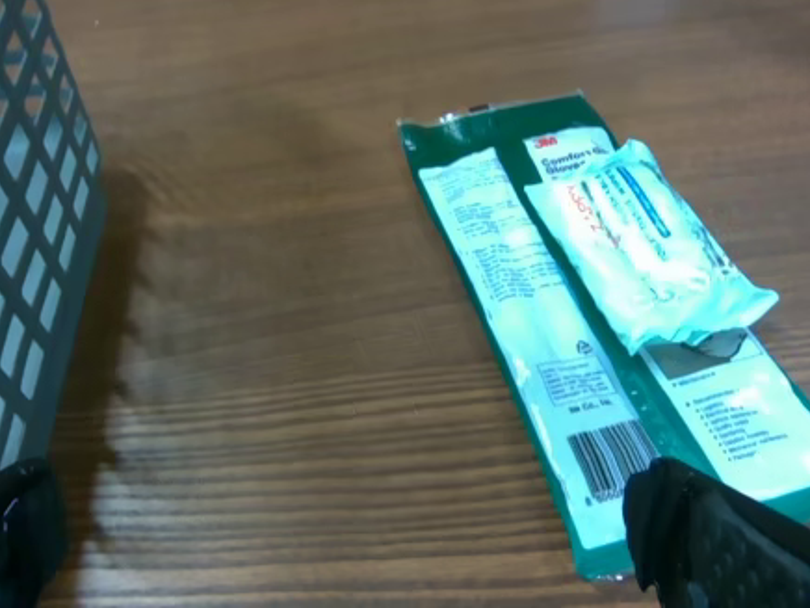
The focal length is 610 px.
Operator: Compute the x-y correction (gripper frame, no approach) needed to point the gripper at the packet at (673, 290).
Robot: Go 15.6 cm right and 6.4 cm down.
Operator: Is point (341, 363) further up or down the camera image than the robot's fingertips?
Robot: Point (341, 363) is further up in the camera image.
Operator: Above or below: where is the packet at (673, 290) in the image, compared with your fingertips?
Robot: The packet at (673, 290) appears above the fingertips in the image.
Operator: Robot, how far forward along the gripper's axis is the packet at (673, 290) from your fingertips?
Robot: The packet at (673, 290): 19.0 cm.
